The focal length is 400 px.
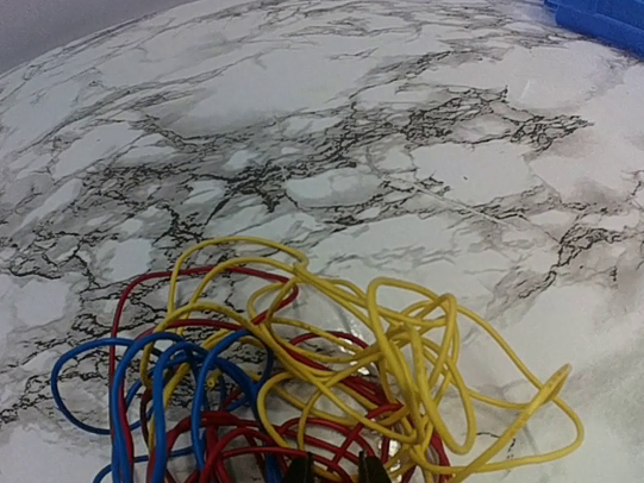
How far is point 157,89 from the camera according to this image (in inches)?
9.34

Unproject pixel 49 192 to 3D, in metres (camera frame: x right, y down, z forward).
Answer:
(-0.149, -0.029, 0.184)

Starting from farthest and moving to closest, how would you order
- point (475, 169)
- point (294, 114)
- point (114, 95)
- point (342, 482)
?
point (114, 95)
point (294, 114)
point (475, 169)
point (342, 482)

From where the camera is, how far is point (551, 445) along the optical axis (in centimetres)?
9.7

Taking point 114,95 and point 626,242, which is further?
point 114,95

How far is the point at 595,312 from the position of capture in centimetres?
12.3

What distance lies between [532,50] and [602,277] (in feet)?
0.688

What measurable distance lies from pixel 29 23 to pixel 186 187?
1.255 ft

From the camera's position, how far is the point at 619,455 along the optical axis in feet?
0.297

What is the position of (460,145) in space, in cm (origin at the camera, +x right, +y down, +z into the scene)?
(6.6, -4.7, 18.2)

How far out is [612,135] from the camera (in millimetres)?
190

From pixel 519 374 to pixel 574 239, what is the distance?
68 mm

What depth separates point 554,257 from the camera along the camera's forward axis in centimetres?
13.9

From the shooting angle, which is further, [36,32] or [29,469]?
[36,32]

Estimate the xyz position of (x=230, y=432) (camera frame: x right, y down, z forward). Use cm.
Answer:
(-2.6, 5.2, 10.0)

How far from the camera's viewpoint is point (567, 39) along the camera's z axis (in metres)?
0.276

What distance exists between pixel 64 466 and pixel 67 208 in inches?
4.89

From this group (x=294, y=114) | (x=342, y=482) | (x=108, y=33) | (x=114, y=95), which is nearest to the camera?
(x=342, y=482)

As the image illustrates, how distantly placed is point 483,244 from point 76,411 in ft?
0.527

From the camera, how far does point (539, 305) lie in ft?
0.418

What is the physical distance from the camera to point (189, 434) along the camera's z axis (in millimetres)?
107

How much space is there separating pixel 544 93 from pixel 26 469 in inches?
12.57

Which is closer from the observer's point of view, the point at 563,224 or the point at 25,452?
the point at 25,452
